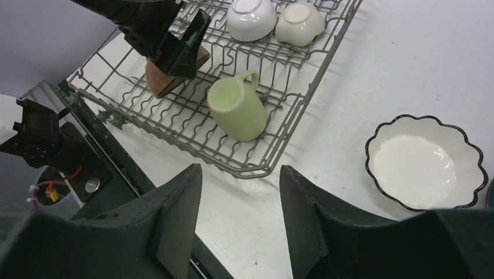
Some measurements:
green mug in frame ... true
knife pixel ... no knife in view
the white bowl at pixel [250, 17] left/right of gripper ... right
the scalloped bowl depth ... 365 mm
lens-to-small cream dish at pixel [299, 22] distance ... 478 mm
